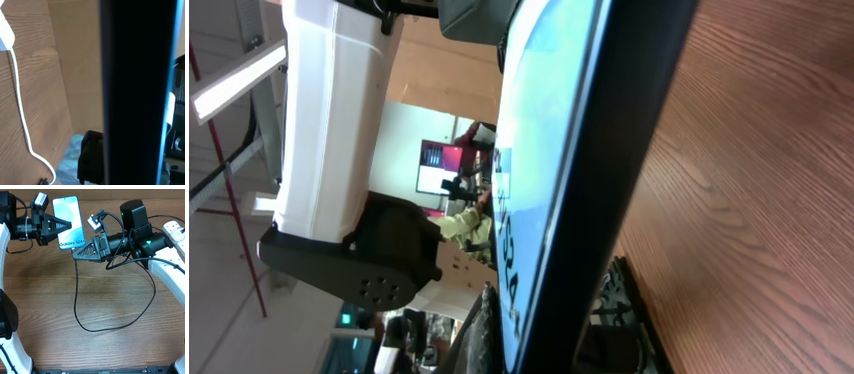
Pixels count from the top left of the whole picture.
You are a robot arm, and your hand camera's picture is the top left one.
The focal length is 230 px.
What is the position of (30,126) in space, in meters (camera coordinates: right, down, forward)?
(-0.182, 0.103, 0.697)

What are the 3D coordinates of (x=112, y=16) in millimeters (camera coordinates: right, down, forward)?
(4, -14, 43)

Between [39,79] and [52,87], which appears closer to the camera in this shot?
[39,79]

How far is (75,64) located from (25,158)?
485mm

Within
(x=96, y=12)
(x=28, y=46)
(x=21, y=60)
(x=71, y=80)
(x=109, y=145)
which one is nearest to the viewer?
(x=109, y=145)

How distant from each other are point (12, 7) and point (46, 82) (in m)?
0.268

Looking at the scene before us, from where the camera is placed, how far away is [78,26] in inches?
37.58

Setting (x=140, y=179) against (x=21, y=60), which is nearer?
(x=140, y=179)

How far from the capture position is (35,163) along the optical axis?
27.38 inches

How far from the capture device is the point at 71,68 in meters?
1.015

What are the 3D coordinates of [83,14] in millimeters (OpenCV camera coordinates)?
(-33, -311, 938)

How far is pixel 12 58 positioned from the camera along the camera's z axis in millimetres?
636

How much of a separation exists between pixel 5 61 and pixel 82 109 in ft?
1.708

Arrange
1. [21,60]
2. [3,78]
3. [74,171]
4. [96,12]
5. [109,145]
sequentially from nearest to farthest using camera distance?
[109,145], [3,78], [21,60], [96,12], [74,171]

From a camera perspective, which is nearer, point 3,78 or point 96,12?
point 3,78

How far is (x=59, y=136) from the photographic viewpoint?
0.908m

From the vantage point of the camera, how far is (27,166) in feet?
2.129

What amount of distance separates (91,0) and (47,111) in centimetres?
46.7

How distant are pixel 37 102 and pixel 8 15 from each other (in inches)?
10.64

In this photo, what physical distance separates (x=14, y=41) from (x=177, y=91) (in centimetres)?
59.1

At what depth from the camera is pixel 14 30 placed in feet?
2.183

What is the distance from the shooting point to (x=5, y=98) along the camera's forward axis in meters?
0.588

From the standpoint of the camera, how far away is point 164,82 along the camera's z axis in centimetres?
4.5
